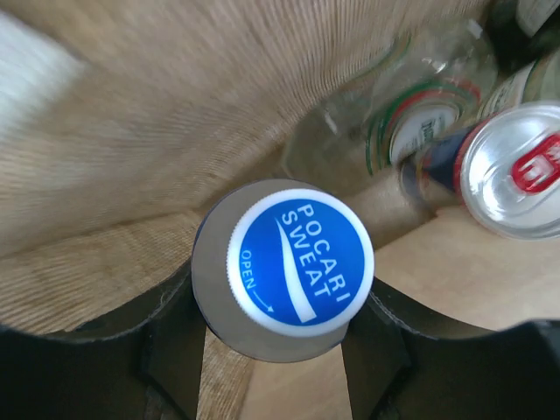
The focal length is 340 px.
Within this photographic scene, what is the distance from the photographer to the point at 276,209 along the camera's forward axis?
6.6cm

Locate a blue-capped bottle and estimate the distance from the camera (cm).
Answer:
[297, 263], 6.6 cm

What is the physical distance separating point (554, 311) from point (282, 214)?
0.135m

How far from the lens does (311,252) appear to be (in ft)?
0.220

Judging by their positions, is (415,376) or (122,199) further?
(122,199)

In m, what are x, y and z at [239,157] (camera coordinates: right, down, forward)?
(-0.026, -0.035, 0.225)

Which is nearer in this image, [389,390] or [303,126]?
[389,390]

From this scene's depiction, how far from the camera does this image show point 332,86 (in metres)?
0.203

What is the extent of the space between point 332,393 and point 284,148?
15.4 centimetres

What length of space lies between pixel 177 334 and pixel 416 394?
60mm

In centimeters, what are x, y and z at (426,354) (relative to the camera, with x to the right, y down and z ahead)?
(2.4, 2.4, 5.6)

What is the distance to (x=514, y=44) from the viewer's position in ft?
0.642

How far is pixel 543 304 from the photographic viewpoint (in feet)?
0.459

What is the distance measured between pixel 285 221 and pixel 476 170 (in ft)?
0.321

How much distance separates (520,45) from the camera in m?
0.194

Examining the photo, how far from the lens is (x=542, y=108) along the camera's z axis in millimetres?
121

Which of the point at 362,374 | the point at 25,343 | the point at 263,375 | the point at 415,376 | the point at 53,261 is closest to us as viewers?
the point at 25,343

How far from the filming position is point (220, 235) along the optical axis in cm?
9.7
